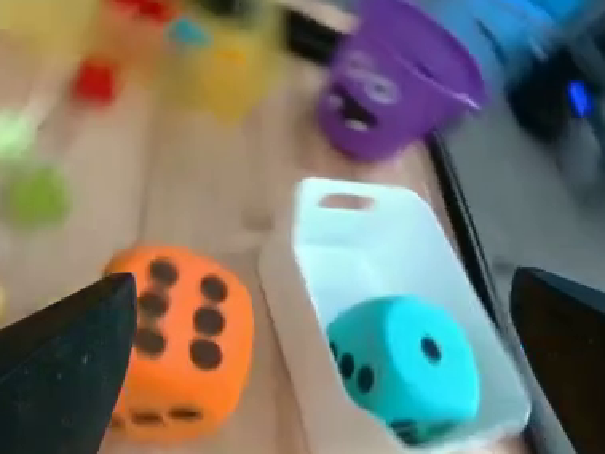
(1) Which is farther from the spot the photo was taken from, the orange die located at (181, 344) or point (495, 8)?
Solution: Point (495, 8)
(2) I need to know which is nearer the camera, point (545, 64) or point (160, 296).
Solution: Point (160, 296)
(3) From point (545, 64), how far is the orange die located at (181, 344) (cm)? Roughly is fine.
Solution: 403 centimetres
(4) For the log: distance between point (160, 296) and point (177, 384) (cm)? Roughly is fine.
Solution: 4 centimetres
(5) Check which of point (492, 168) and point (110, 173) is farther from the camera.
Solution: Point (492, 168)
